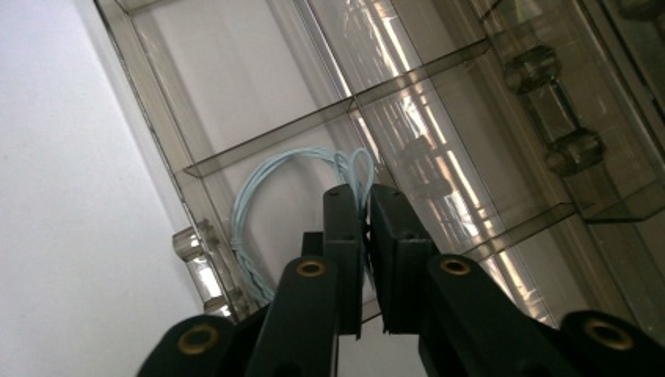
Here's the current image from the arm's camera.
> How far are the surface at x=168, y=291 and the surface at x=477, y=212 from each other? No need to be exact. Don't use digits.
One hundred twenty-six millimetres
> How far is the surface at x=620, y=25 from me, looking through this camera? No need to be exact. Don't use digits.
Sixty-eight millimetres
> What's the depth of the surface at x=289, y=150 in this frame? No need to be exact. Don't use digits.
One hundred thirty-six millimetres
